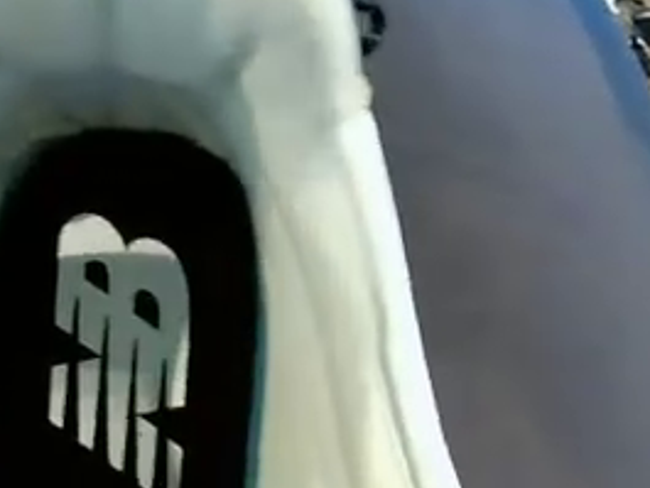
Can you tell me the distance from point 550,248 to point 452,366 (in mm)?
79

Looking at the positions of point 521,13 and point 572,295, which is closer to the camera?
point 572,295

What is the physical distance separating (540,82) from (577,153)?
0.040m

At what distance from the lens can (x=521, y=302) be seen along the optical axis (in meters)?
0.193

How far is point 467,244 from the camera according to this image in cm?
18.9

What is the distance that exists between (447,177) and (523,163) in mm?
49

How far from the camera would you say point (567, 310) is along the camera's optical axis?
20.4 centimetres

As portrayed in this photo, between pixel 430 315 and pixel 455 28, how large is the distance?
0.147 m

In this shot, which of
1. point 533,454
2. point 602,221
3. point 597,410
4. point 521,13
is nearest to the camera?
point 533,454

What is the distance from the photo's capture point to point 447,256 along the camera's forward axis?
0.183 meters

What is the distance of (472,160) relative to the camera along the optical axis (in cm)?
20.5

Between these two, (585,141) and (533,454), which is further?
(585,141)

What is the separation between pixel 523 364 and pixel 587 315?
0.166ft

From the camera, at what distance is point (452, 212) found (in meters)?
0.191

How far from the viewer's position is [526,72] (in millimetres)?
247

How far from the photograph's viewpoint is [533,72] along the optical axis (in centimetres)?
25.0

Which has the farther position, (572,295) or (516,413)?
(572,295)

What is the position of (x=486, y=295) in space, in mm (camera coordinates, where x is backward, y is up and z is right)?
(-186, -16, 60)

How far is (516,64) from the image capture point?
24.5 cm

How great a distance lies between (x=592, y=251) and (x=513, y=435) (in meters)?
0.101

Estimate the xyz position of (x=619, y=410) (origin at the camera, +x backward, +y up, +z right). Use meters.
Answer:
(-0.205, -0.063, 0.140)

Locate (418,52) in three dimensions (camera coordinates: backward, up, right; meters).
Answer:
(-0.215, 0.085, 0.043)

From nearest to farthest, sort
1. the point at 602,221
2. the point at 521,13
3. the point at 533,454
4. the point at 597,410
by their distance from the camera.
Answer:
the point at 533,454
the point at 597,410
the point at 602,221
the point at 521,13
